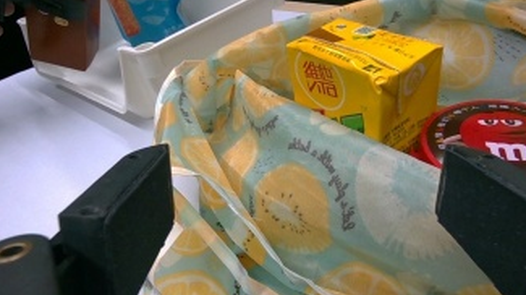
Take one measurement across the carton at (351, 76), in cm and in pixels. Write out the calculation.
Real size ~ 7.5 cm
Edge pixels: (288, 57), (435, 102)
Size in pixels = sqrt((435 - 288)**2 + (102 - 57)**2) = 154 px
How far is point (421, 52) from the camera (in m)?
0.148
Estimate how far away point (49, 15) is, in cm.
33.7
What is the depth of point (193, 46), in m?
0.320
